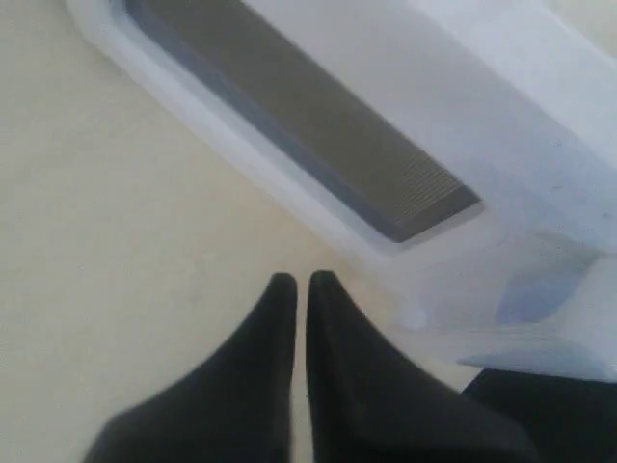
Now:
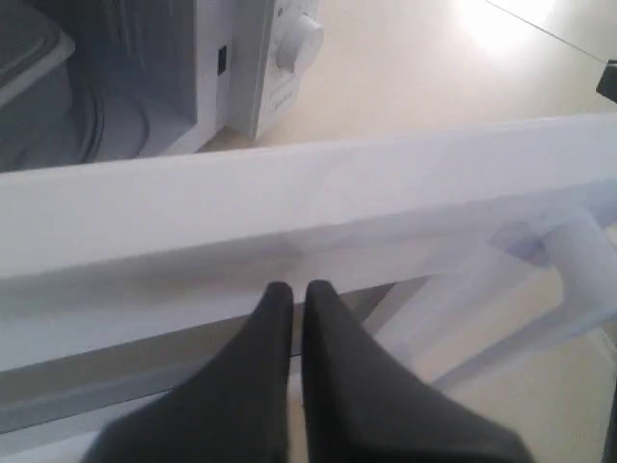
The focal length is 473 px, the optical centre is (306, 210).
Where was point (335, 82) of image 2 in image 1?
out of view
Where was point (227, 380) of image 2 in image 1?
on the gripper
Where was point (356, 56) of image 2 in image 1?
out of view
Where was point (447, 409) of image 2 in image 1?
on the gripper
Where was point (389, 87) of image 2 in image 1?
out of view
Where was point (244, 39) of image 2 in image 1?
out of view
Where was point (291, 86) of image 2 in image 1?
out of view
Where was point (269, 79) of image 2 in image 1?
out of view
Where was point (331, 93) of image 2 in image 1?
out of view
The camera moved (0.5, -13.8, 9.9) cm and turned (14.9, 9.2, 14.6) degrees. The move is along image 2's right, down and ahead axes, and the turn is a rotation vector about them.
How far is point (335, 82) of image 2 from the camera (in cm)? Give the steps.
Same point in image 1: out of view, so can't triangulate
Depth by eye ≈ 52.9 cm
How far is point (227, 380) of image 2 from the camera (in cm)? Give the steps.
Same point in image 1: it moves with the camera, so can't triangulate
Depth by eye ≈ 7.2 cm
